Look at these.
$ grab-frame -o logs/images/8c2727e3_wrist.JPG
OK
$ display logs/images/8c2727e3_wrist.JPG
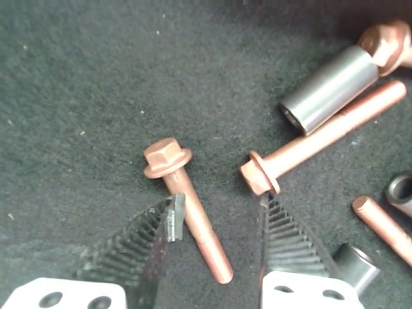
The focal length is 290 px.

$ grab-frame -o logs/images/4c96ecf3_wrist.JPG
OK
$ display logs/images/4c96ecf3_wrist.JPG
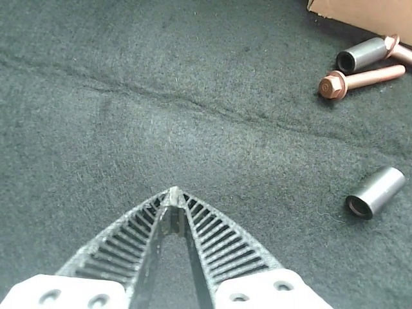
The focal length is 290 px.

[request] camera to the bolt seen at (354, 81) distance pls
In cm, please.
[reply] 20 cm
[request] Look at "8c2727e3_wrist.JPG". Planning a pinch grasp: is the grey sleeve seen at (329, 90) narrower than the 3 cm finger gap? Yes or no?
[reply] yes
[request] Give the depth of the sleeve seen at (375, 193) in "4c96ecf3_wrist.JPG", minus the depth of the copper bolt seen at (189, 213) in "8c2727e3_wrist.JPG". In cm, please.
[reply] 4 cm
